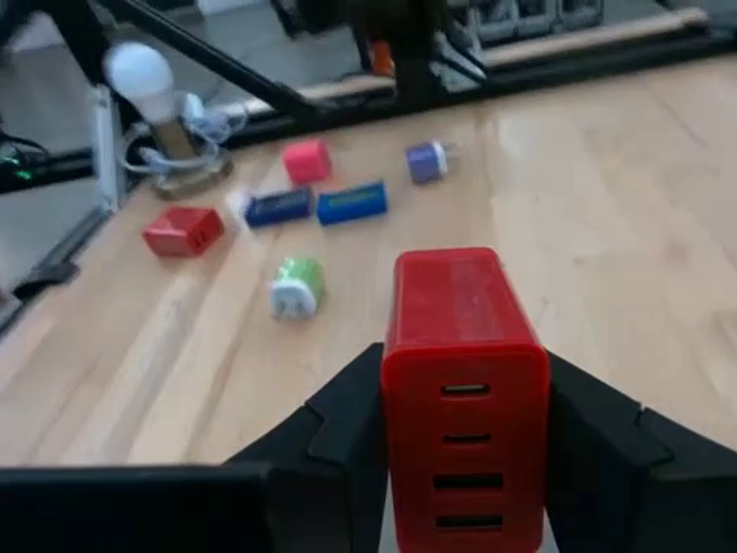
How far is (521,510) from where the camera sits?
84 millimetres

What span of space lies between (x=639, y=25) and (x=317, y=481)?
0.749 metres

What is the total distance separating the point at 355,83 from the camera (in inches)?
27.57

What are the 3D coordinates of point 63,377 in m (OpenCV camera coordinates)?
(-0.221, 0.073, 0.378)

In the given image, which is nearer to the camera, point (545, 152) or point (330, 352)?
point (330, 352)

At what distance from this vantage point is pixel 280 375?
322 mm

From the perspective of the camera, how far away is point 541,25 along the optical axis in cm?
193.1

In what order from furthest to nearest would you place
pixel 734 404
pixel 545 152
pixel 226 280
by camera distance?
pixel 545 152, pixel 226 280, pixel 734 404

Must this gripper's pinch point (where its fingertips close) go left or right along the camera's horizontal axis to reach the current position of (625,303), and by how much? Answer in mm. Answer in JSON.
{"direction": "right", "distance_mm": 138}

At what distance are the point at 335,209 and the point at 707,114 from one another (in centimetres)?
35.3

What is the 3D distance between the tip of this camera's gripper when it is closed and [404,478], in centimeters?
3.1

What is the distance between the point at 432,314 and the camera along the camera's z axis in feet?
0.296

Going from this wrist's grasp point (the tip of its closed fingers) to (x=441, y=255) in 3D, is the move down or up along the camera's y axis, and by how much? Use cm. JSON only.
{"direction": "up", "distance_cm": 2.4}

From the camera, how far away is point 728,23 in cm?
52.6

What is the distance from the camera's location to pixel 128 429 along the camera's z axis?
0.321m

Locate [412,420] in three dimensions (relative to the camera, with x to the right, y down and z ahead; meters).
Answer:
(0.007, 0.023, 0.080)

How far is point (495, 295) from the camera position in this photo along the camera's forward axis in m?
0.096

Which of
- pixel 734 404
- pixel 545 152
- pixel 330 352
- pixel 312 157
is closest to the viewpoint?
pixel 734 404

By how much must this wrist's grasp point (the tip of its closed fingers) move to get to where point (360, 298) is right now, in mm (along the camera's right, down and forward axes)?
(-24, -3, 252)

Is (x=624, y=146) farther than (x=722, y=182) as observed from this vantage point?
Yes

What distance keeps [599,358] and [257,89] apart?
50.0 centimetres

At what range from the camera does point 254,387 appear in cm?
32.0

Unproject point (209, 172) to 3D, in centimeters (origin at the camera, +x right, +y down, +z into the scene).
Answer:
(-17.5, -11.5, 56.9)

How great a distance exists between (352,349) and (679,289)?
0.206m

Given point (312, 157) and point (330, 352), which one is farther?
point (312, 157)

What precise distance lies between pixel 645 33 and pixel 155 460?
677mm

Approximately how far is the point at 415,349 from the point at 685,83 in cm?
56.4
